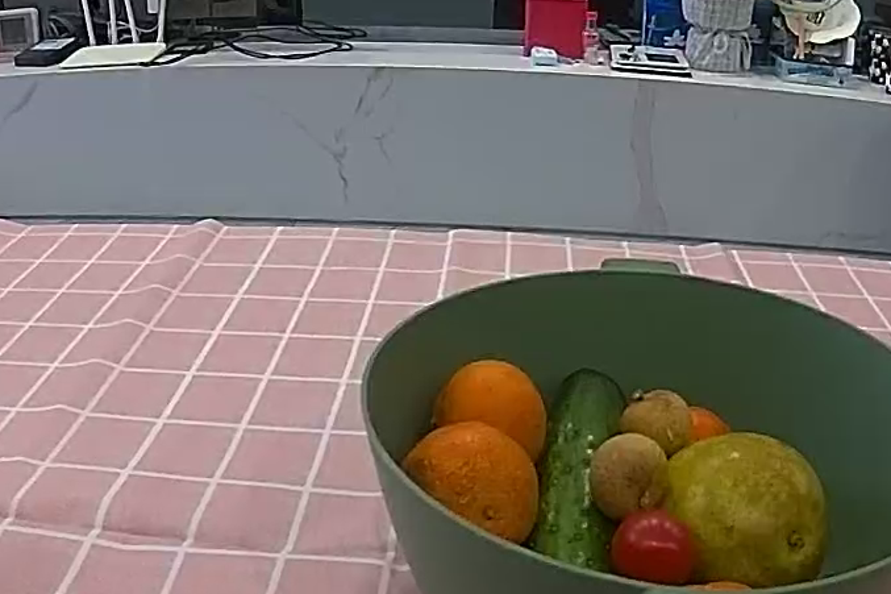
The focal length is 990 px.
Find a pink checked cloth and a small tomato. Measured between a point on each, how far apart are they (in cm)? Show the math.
Pink checked cloth: at (44, 411), depth ~ 44.7 cm
Small tomato: at (652, 543), depth ~ 28.8 cm
Gap in the image plane ~ 25.2 cm
Depth gap = 44.7 - 28.8 = 15.9 cm
Distance = sqrt(gap in the image plane**2 + depth gap**2) = sqrt(25.2**2 + 15.9**2) = 29.8 cm
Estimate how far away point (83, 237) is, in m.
0.654
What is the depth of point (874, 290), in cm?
58.8
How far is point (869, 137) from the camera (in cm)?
166.1
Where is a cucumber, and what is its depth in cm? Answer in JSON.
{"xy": [575, 468], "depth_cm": 33.2}
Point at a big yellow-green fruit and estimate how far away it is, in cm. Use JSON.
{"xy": [748, 509], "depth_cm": 29.4}
